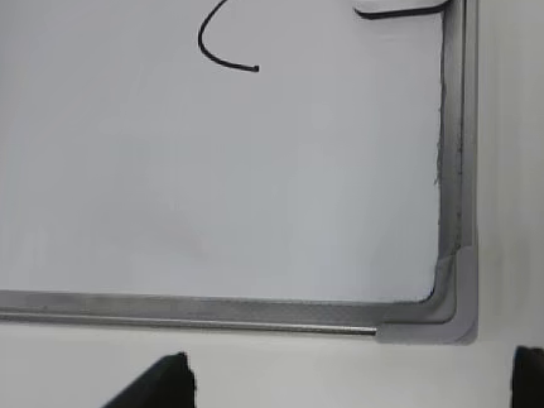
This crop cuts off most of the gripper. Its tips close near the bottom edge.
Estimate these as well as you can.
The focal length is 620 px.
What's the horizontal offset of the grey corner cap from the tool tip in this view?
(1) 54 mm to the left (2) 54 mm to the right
2
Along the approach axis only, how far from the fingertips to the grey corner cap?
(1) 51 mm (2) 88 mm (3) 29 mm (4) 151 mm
4
